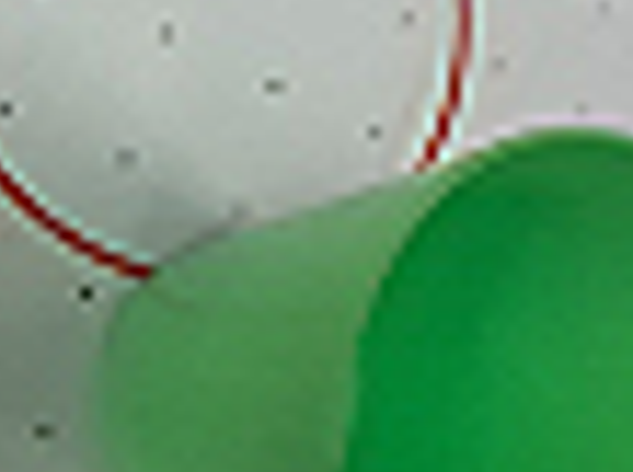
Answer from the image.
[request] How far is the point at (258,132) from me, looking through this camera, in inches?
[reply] ~8.0 in
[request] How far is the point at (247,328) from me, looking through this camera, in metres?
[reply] ~0.137 m
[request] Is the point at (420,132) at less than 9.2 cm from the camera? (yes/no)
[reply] no
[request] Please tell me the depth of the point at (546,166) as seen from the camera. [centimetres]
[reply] ~14.7 cm
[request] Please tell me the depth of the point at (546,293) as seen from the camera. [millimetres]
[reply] ~174 mm
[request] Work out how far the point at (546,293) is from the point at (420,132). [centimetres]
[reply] ~6.0 cm
